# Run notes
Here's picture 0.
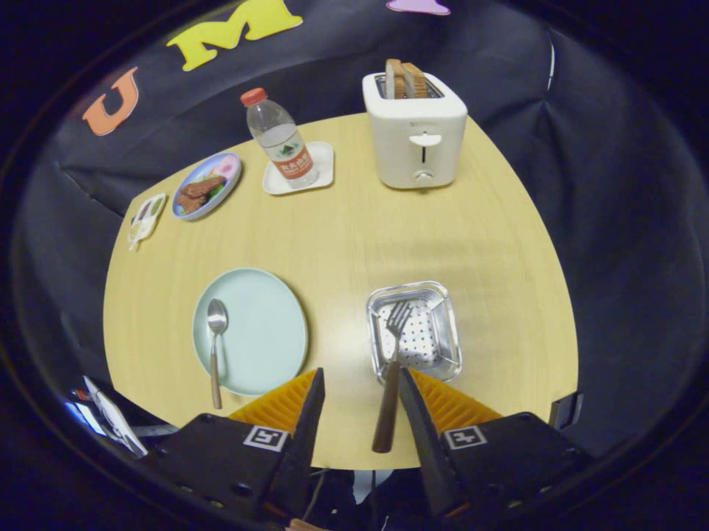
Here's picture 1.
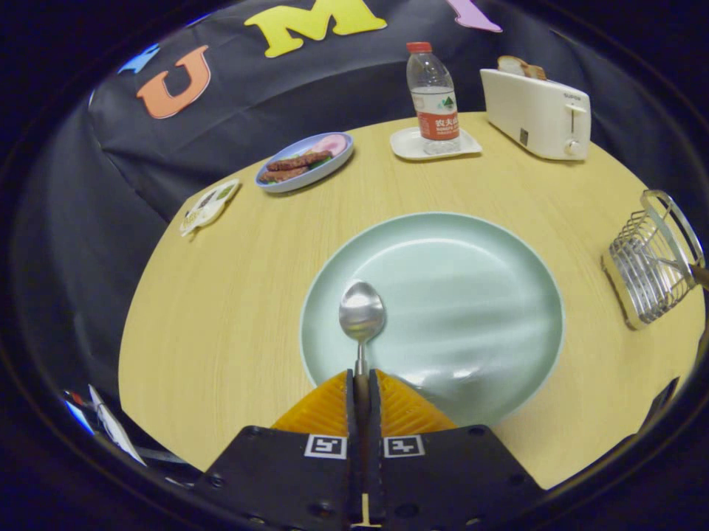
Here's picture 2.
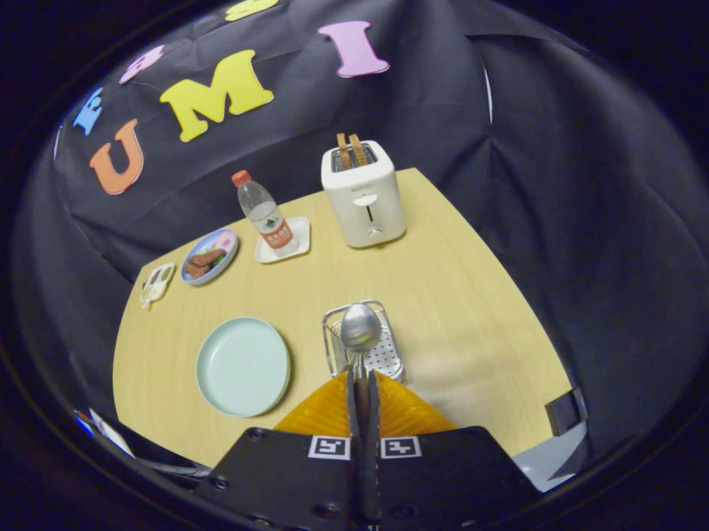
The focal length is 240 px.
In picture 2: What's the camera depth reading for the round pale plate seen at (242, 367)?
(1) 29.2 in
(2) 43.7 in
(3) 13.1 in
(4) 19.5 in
(3) 13.1 in
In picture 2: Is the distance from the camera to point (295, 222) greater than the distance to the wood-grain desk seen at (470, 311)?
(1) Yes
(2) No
(1) Yes
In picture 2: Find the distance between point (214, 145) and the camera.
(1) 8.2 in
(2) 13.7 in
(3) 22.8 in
(3) 22.8 in
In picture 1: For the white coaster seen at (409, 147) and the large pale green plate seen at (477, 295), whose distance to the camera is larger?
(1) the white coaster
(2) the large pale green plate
(1) the white coaster
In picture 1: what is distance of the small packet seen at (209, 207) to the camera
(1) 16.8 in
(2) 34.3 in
(1) 16.8 in
